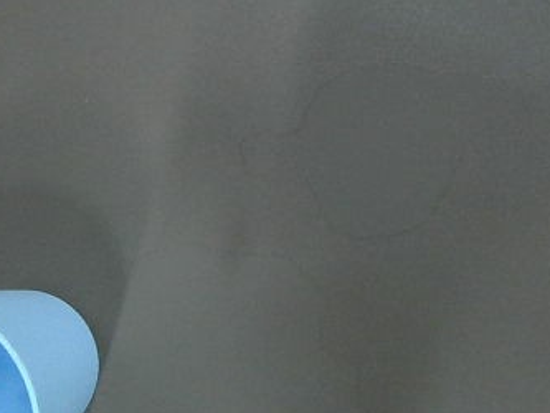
What is the true 3D distance from the surface at [217, 263] to the surface at [532, 403]?
0.129 m.
What is the true 3D distance from the surface at [199, 360] to the surface at [507, 0]?
0.180 m.
What is the true 3D distance from the surface at [445, 86] to the surface at [61, 189]?
0.154 m.
i need the depth for the surface at [507, 0]
0.283 m.
Tell me the distance between the camera and the surface at [445, 86].
0.286 m.
Find the distance between the surface at [199, 360] and the camera.
0.298 m.
distance camera the surface at [217, 263]
0.296 m.
How far away does the surface at [440, 379] sit from the point where this was shot?
0.289 m.
